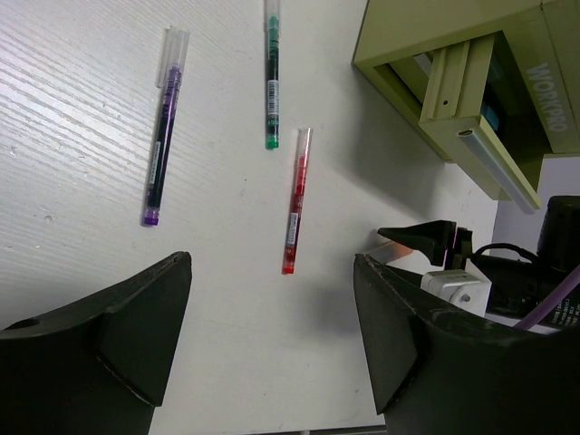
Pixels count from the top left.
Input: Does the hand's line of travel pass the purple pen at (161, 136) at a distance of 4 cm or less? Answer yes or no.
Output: No
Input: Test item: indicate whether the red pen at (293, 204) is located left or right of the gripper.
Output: Right
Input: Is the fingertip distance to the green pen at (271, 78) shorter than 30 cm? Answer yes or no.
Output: Yes
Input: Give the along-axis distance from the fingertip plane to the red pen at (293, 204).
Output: About 14.8 cm
